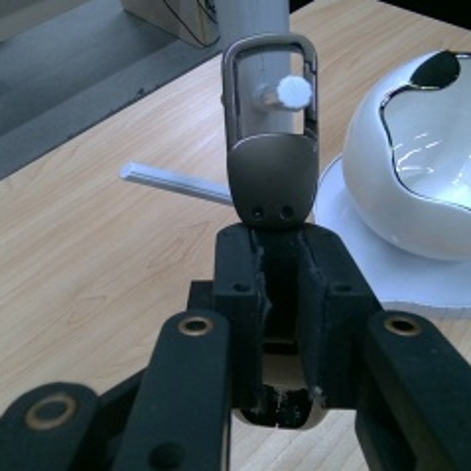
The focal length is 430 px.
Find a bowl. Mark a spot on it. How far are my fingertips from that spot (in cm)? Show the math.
Where the fingertips would meet: at (267, 263), depth ≈ 11.4 cm
Bowl: at (458, 144), depth ≈ 31.0 cm
Forward = object depth − fingertip depth = 31.0 − 11.4 = 19.6 cm
Right of the fingertips ≈ 15.6 cm
Down from the fingertips ≈ -7.3 cm
Total distance = √(forward² + right² + down²) = √(19.6² + 15.6² + (-7.3)²) = 26.1 cm
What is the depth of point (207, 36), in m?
1.717
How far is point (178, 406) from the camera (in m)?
0.055
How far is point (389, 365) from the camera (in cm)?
6.4
